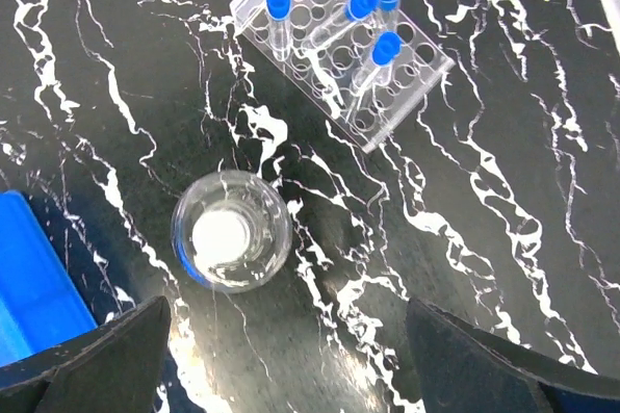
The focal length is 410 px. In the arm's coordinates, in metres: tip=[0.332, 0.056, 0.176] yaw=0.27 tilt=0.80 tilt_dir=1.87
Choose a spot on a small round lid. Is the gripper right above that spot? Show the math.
Small round lid: pixel (387, 47)
Where the gripper would land: (295, 264)
Gap right in the image ≈ 0.050 m
Gap up in the image ≈ 0.122 m
Image right, in the arm's axes = (cos(yaw), sin(yaw)) = (cos(0.27), sin(0.27)) = (0.964, 0.267)
Image up, in the arm's axes = (-sin(yaw), cos(yaw)) = (-0.267, 0.964)
Move = gap right × image right + gap up × image up = 0.050 × (0.964, 0.267) + 0.122 × (-0.267, 0.964) = (0.016, 0.131) m
Goal = tip + move = (0.332, 0.056) + (0.016, 0.131) = (0.348, 0.187) m
Distance to move = √(0.016² + 0.131²) = 0.132 m
Lined up (within 0.02 m)? 0.132 ≥ 0.02, so no
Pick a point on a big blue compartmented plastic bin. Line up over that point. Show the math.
Big blue compartmented plastic bin: pixel (20, 306)
Where the gripper would land: (295, 264)
Gap right in the image ≈ -0.166 m
Gap up in the image ≈ -0.018 m
Image right, in the arm's axes = (cos(yaw), sin(yaw)) = (cos(0.27), sin(0.27)) = (0.964, 0.267)
Image up, in the arm's axes = (-sin(yaw), cos(yaw)) = (-0.267, 0.964)
Move = gap right × image right + gap up × image up = -0.166 × (0.964, 0.267) + (-0.018) × (-0.267, 0.964) = (-0.155, -0.062) m
Goal = tip + move = (0.332, 0.056) + (-0.155, -0.062) = (0.177, -0.006) m
Distance to move = √((-0.155)² + (-0.062)²) = 0.167 m
Lined up already (within 0.02 m)? 0.167 ≥ 0.02, so no
